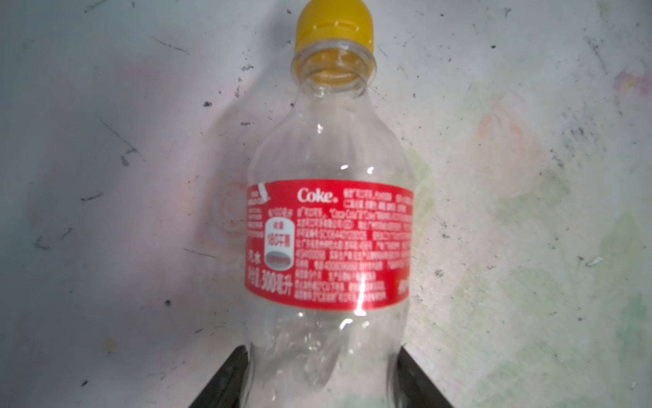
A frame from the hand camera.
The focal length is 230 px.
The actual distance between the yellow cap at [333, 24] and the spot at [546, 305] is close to seven inches.
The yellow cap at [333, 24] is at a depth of three inches.
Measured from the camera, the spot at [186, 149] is five inches away.
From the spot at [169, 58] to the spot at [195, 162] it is two inches.
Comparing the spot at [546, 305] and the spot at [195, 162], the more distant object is the spot at [546, 305].
